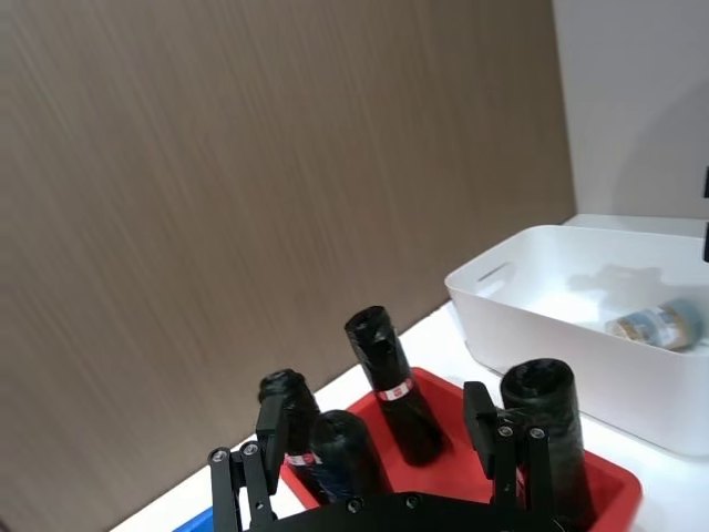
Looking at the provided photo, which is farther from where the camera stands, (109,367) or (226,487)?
(109,367)

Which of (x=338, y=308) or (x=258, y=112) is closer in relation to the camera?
(x=258, y=112)

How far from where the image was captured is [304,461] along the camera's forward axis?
14.23 inches

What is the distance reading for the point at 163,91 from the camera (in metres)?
0.451

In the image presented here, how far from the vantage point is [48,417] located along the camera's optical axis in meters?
0.433

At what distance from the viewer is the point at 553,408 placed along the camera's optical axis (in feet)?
0.836

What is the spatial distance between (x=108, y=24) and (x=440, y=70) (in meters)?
0.435

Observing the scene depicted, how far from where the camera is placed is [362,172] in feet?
1.966

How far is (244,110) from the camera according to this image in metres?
0.499

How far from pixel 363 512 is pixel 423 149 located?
1.916ft

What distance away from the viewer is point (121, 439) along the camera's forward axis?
47.4cm

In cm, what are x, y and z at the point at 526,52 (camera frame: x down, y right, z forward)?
(-35.8, 29.2, 74.6)

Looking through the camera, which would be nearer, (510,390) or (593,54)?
(510,390)

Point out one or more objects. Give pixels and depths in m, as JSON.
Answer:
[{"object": "white box", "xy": [531, 324], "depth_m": 0.433}]

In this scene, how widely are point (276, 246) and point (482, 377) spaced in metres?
0.300

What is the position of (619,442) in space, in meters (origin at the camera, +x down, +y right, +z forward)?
(0.169, 0.243, 0.400)

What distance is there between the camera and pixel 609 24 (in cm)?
72.1

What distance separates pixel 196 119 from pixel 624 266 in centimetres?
53.7
